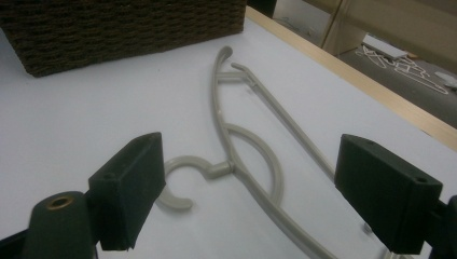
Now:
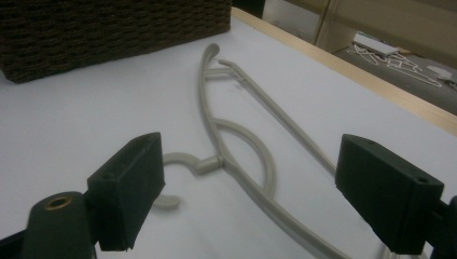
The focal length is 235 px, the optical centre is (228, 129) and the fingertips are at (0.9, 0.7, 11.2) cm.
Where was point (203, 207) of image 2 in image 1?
[213, 211]
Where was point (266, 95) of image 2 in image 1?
[277, 102]
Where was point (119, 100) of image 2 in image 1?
[133, 99]
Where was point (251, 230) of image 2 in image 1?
[258, 235]
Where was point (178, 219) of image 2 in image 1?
[190, 221]
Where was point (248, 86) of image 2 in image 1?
[259, 92]
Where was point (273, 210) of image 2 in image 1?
[279, 217]
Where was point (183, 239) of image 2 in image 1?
[194, 240]
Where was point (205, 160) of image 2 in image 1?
[217, 165]
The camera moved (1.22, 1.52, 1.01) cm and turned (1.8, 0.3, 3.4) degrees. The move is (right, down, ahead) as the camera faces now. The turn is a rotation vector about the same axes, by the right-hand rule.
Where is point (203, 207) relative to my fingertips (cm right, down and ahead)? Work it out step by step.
In image 1: (213, 211)
Lens distortion: small
Corrected for the turn = (213, 211) rotated by (-1.8, -0.3, -3.4) degrees = (217, 220)
Shift in x = 217 - 203 = 14 px
Pixels from centre = 217 - 228 = -11 px
Depth = (focal length * move right - pixels from centre * move ahead) / shift = (235 * 1.22 - (-11) * 1.01) / 14 = (286.7 - (-11.11)) / 14 = 297.81 / 14 = 21.3 cm
Right of the camera = (x - centre x) * depth / focal length = (203 - 228) * 21.3 / 235 = -2.3 cm
Down from the camera = (y - centre y) * depth / focal length = (207 - 129) * 21.3 / 235 = 7.1 cm
Offset = (right, down, depth) - fingertips = (-2.3, 7.1, 21.3) - (0.9, 0.7, 11.2) = (-3.2, 6.4, 10.1) cm
Would the fingertips close on that exact spot? no
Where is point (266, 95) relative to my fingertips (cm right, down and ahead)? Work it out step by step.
In image 1: (277, 102)
Lens distortion: small
Corrected for the turn = (277, 102) rotated by (-1.8, -0.3, -3.4) degrees = (274, 107)
Shift in y = 107 - 95 = 12 px
Pixels from centre = 107 - 129 = -22 px
Depth = (focal length * move down - pixels from centre * move ahead) / shift = (235 * 1.52 - (-22) * 1.01) / 12 = (357.2 - (-22.22)) / 12 = 379.42 / 12 = 31.6 cm
Right of the camera = (x - centre x) * depth / focal length = (266 - 228) * 31.6 / 235 = 5.1 cm
Down from the camera = (y - centre y) * depth / focal length = (95 - 129) * 31.6 / 235 = -4.6 cm
Offset = (right, down, depth) - fingertips = (5.1, -4.6, 31.6) - (0.9, 0.7, 11.2) = (4.2, -5.3, 20.4) cm
Would the fingertips close on that exact spot? no
